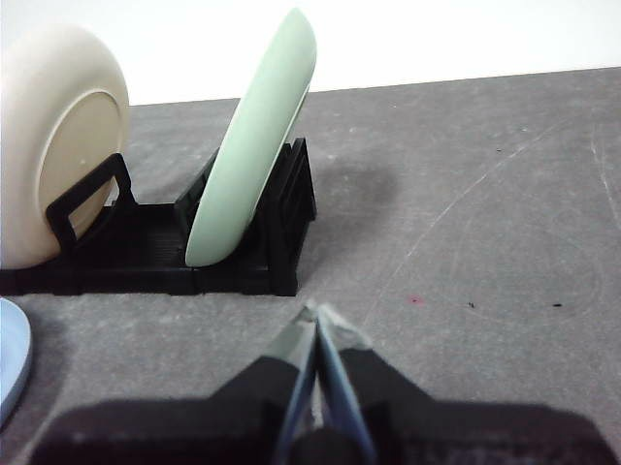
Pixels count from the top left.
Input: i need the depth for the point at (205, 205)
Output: I'd estimate 0.239 m.
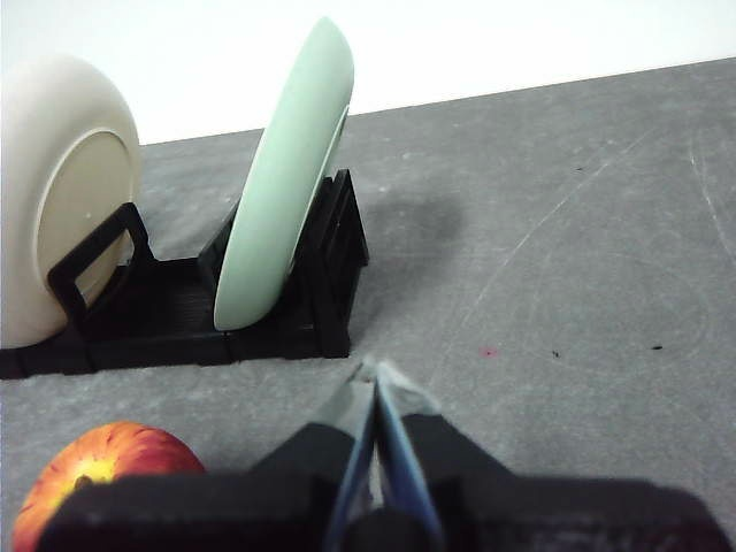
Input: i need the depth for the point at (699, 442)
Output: I'd estimate 0.231 m.
